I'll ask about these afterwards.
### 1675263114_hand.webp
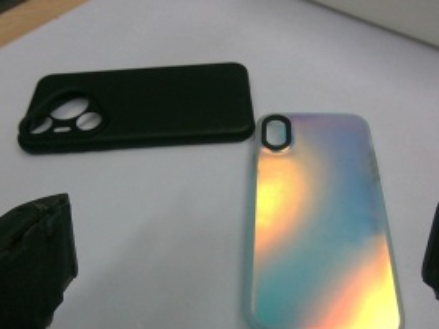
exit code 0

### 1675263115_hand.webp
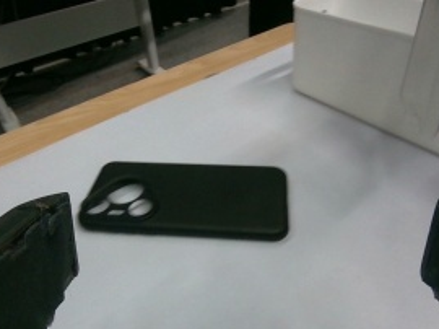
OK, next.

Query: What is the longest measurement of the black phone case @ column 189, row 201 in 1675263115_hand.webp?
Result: 16.0 centimetres
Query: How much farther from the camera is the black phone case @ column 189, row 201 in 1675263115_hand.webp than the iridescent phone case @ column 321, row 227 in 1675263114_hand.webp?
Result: 8.1 centimetres
